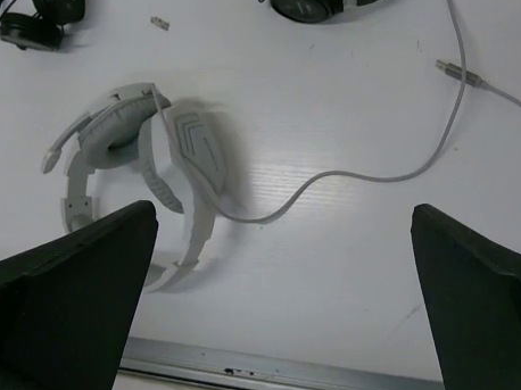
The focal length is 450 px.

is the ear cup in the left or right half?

left

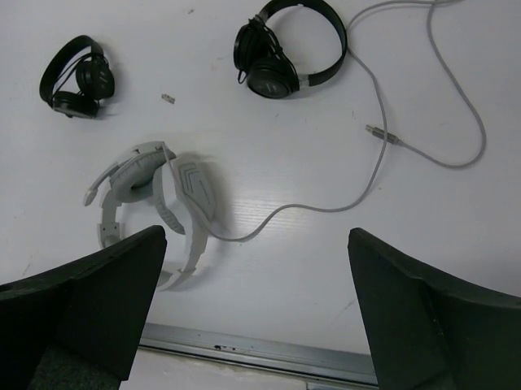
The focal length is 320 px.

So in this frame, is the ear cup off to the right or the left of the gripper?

left

